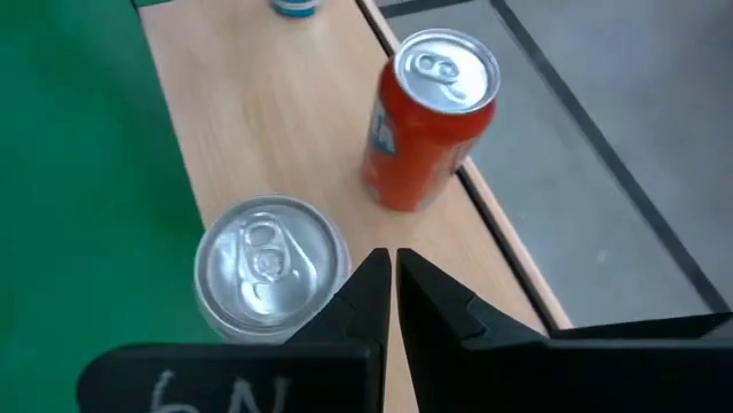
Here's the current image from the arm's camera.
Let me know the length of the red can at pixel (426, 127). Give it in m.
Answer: about 0.123 meters
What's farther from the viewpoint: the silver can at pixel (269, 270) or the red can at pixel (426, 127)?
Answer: the red can
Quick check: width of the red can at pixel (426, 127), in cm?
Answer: about 5.9 centimeters
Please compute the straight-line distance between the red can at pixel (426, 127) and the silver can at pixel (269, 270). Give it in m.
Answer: about 0.103 meters
